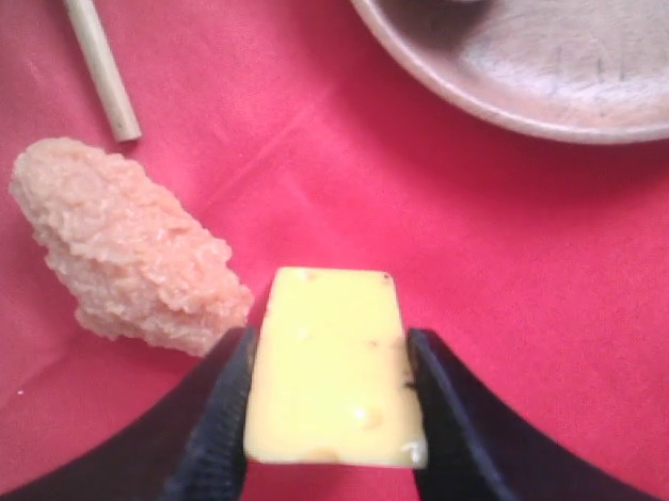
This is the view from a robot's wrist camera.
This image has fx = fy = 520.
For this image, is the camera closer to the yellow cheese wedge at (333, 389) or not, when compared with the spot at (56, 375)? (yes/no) Yes
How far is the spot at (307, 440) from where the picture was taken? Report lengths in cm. 9.4cm
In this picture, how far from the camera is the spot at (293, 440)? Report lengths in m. 0.094m
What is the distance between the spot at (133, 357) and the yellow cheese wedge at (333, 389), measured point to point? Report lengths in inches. 3.0in
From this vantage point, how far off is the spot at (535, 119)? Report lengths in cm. 13.2cm
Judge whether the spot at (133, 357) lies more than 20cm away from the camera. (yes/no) No
